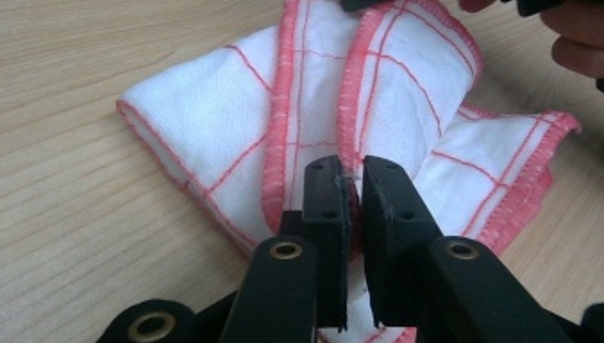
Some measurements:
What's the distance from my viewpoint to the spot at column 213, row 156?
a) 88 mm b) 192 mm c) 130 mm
c
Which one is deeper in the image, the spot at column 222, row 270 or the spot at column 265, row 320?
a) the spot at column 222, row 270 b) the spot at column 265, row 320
a
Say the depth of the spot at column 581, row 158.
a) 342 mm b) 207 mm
b
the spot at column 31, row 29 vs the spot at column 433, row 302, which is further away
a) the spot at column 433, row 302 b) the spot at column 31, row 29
b
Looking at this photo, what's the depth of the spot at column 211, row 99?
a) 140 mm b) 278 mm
a
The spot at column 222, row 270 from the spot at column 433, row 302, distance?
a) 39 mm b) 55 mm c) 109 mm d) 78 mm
d
